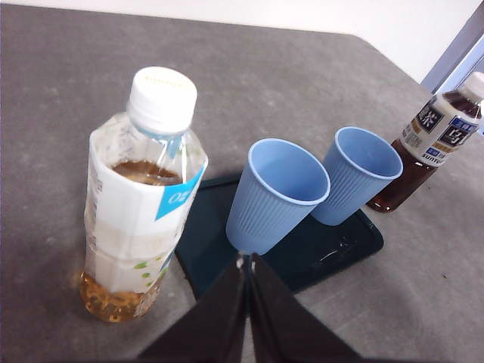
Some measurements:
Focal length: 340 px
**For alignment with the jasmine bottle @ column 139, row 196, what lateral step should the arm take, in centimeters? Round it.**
Left: 6 cm

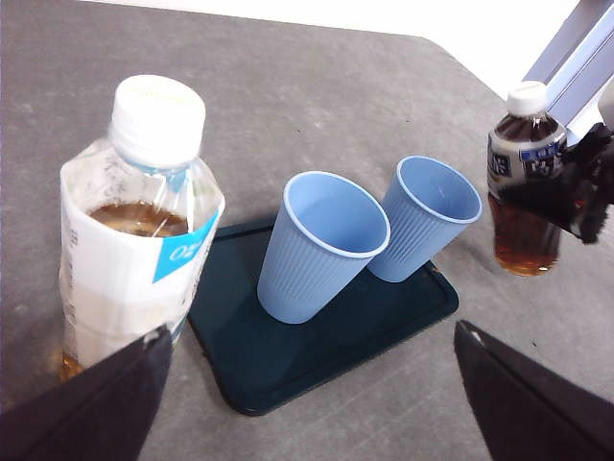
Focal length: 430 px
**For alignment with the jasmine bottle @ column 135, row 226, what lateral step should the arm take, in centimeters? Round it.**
Left: 7 cm

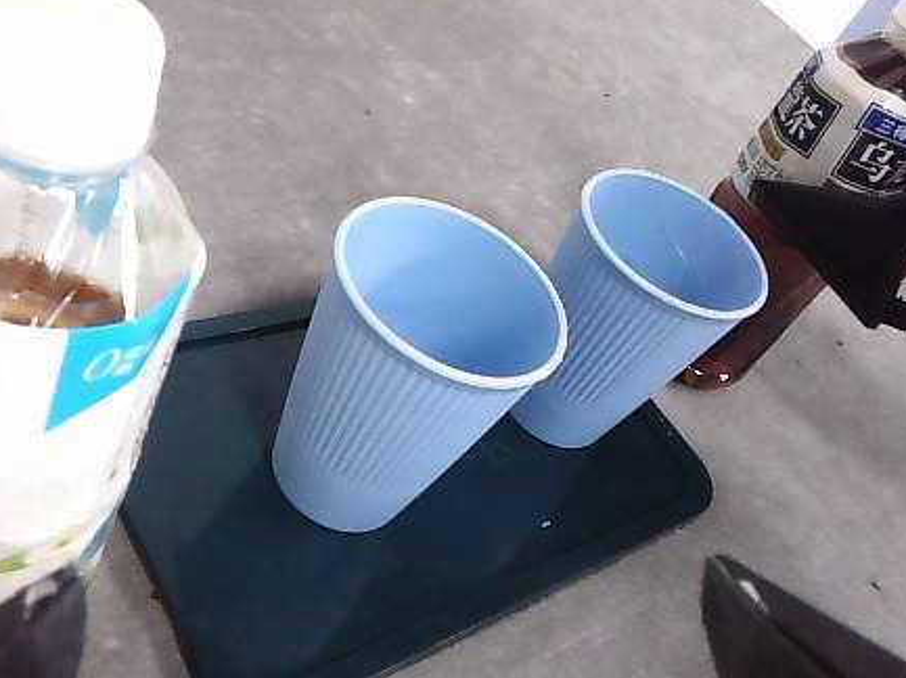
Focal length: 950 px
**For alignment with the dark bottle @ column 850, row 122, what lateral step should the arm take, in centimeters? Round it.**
Right: 18 cm

